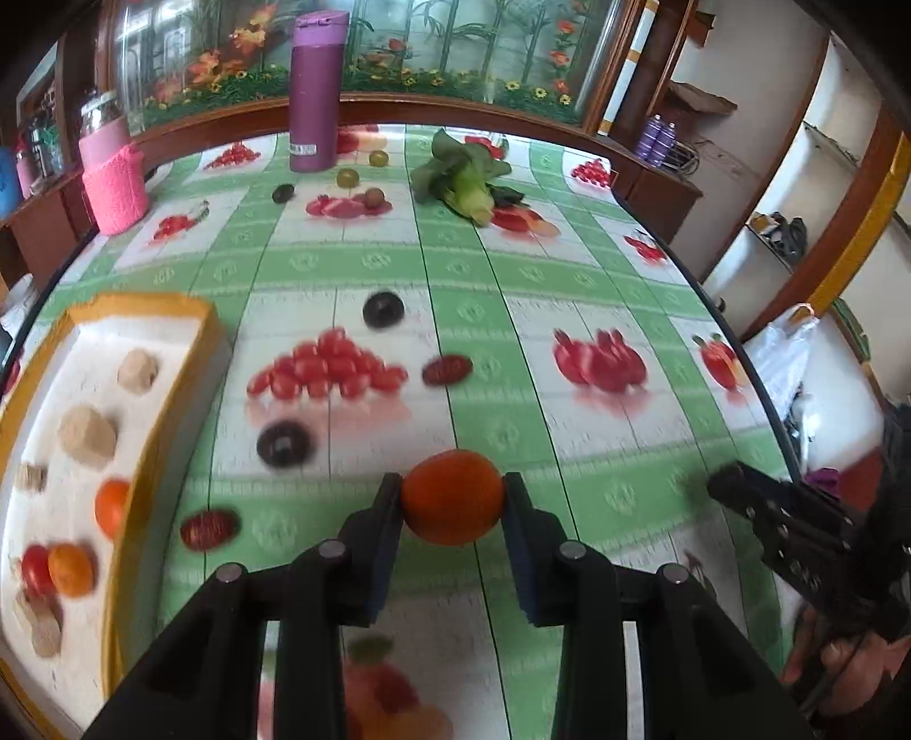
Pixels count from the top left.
For the orange fruit at pixel (x=454, y=494) versus the purple bottle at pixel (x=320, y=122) in the camera frame, the vertical direction is down.
Vertical direction in the photo, the dark round fruit at pixel (x=384, y=309) to the orange fruit at pixel (x=454, y=494): down.
the dark round fruit at pixel (x=384, y=309) is the destination; in depth from the camera, the orange fruit at pixel (x=454, y=494) goes farther
Relative to the purple bottle, the orange fruit at pixel (x=454, y=494) in camera depth is closer.
